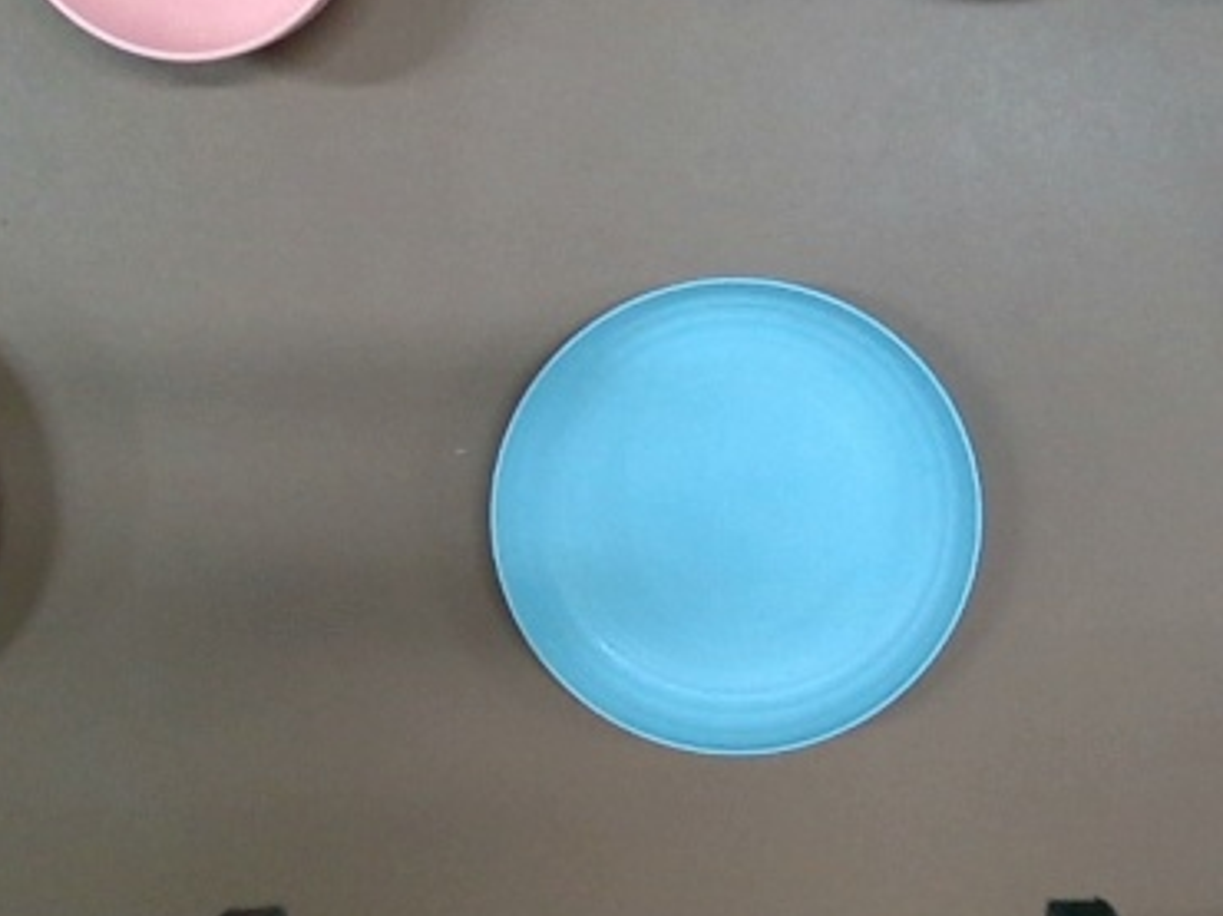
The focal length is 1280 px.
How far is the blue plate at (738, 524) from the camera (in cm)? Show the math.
Actual span ~ 20.2 cm
Opposite edges: (494, 515), (980, 515)
Span in the image = 980 - 494 = 486 px
Distance from the camera = focal length * actual span / span in the image = 1280 * 20.2 / 486 = 53.2 cm
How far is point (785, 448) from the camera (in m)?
0.534
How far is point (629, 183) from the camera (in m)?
0.520
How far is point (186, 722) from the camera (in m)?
0.560
